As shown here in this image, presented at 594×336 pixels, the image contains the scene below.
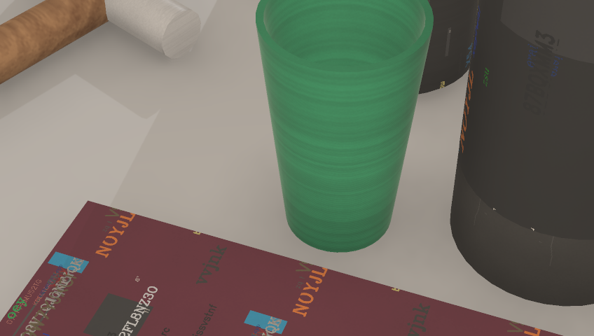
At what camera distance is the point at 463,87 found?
1.774 ft

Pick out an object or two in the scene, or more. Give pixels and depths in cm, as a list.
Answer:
- cup [342, 110]: 39.7 cm

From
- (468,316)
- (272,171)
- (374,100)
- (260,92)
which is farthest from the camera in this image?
(260,92)

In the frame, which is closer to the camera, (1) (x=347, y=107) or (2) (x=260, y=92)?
(1) (x=347, y=107)

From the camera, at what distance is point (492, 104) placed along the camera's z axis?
398 mm

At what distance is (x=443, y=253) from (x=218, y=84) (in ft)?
0.497

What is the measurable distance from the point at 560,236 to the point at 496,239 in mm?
28

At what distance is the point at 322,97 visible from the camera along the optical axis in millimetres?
394

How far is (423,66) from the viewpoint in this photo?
1.341 feet

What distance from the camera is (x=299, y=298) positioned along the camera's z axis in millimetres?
429

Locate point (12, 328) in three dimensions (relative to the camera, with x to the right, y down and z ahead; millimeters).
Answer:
(-109, 62, 419)

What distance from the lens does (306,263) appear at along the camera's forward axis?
1.449 ft

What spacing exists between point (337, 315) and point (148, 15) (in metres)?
0.203

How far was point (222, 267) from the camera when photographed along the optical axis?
0.440m

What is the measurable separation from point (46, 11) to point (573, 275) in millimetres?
288

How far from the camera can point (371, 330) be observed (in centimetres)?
41.7

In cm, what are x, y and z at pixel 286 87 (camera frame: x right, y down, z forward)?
(-0.4, -3.0, 40.0)

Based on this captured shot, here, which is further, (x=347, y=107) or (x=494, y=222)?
(x=494, y=222)
